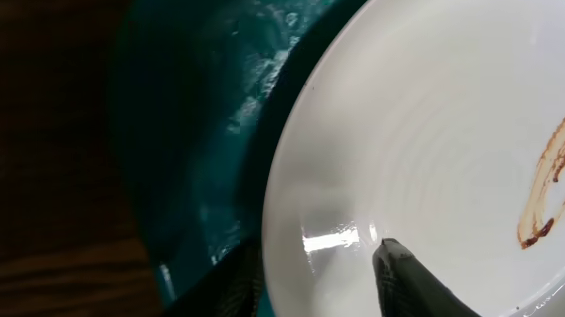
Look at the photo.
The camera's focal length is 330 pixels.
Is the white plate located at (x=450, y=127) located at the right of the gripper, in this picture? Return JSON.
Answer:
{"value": true}
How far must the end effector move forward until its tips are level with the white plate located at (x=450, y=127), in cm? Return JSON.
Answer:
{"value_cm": 3.2}
